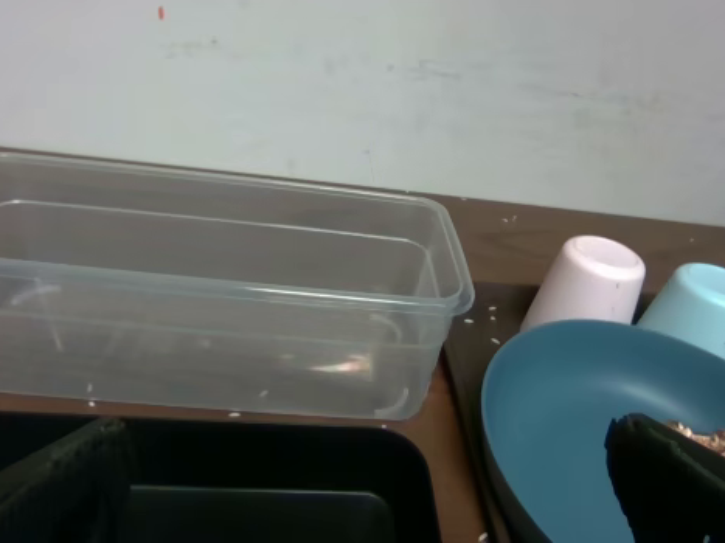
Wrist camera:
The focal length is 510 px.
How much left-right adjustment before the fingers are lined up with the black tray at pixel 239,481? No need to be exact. Just about 7 cm left.
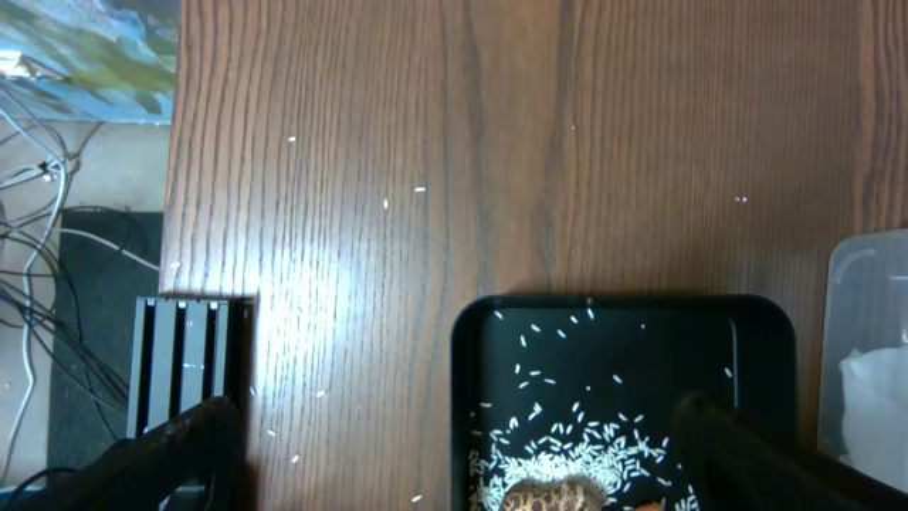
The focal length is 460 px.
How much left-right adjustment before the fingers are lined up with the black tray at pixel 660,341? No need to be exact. Just about 13 cm right.
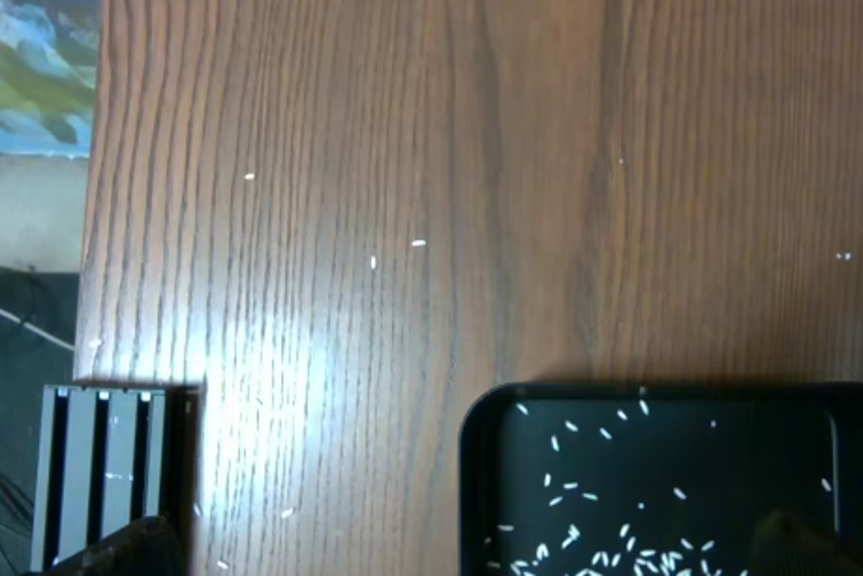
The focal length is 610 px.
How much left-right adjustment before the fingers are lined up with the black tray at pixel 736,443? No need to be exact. Just about 13 cm right.
